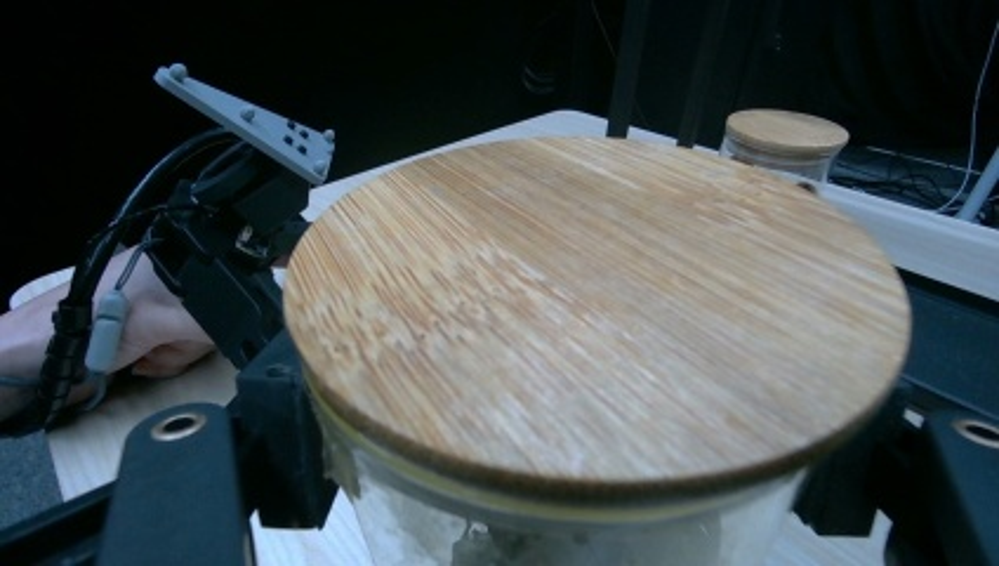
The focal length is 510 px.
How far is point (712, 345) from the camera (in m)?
0.066
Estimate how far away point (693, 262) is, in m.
0.080
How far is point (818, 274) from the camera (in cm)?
7.7
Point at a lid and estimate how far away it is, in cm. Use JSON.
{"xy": [597, 319], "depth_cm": 7.0}
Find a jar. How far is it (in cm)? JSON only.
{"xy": [788, 142], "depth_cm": 28.7}
